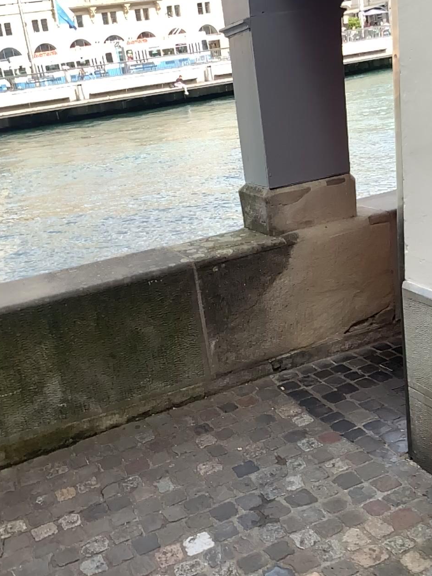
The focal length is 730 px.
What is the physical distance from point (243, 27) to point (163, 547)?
2.27 m

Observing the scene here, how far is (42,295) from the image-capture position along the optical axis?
10.6 ft

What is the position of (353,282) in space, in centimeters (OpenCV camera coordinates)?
(71, -3, 378)

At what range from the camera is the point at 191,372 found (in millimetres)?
3534

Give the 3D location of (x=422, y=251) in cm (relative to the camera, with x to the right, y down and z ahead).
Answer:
(68, -12, 240)

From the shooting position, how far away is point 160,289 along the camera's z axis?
3.38 metres

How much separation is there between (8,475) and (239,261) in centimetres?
141

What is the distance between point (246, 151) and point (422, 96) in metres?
1.38

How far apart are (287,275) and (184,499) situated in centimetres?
131

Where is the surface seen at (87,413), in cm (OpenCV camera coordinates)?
(-59, 57, 336)

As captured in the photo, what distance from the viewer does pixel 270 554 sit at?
2365 mm

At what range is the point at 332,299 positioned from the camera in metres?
3.75

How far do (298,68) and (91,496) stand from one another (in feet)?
6.99

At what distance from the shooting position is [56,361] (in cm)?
325

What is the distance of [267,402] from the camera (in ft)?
11.1

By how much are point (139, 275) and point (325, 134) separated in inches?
45.5

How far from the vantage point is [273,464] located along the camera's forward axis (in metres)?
2.89

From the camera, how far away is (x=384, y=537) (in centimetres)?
234
